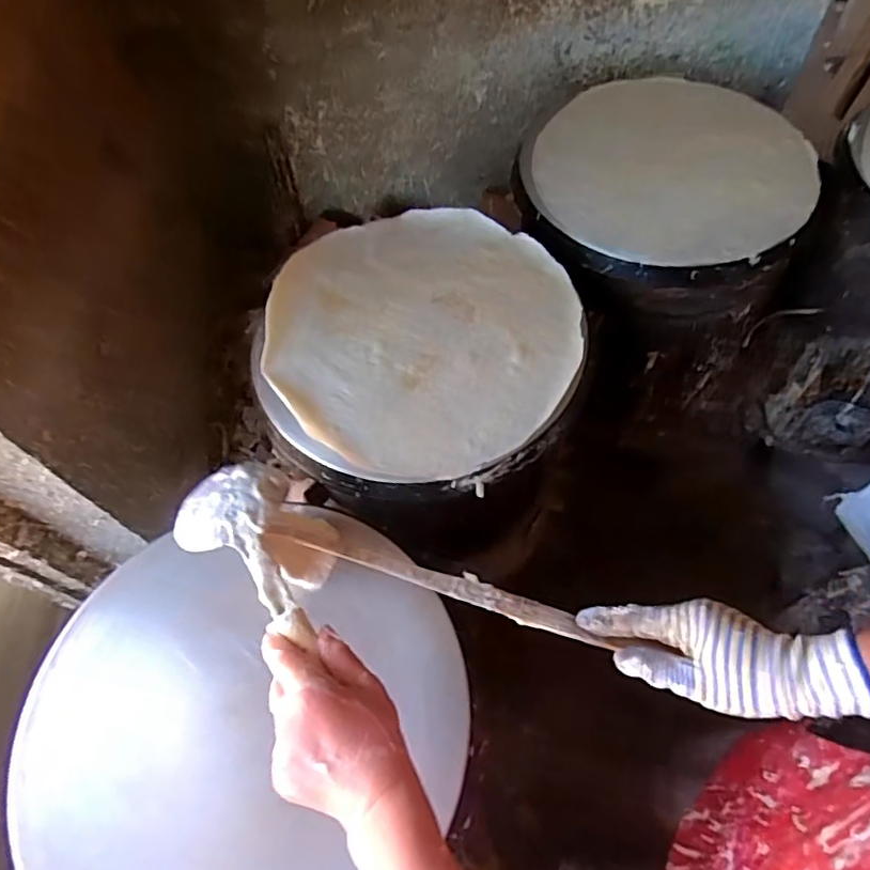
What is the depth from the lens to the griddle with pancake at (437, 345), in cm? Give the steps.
Edge pixels: (257, 358), (584, 358)
Real size across the view ~ 37.2 cm
Size in the image = 584 - 257 = 327 px
Focal length ~ 620 px
Depth = focal length * real size / size in the image = 620 * 37.2 / 327 = 70.5 cm
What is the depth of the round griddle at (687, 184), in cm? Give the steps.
Edge pixels: (520, 172), (819, 172)
Real size across the view ~ 40.2 cm
Size in the image = 819 - 520 = 299 px
Depth = focal length * real size / size in the image = 620 * 40.2 / 299 = 83.4 cm
